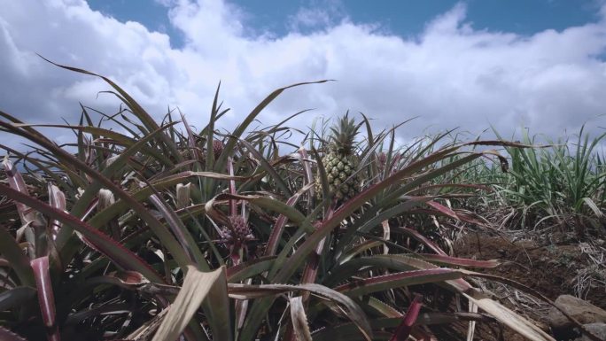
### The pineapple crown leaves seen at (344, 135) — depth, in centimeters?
~141.5 cm

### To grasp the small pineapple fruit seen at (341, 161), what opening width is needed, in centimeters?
~10.0 cm

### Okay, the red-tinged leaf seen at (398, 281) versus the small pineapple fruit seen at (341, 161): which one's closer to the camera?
the red-tinged leaf

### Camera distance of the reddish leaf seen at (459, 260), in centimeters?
~124.5 cm

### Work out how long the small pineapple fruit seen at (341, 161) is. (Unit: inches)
~9.4 in

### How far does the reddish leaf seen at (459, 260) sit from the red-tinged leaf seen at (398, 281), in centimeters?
~24.0 cm

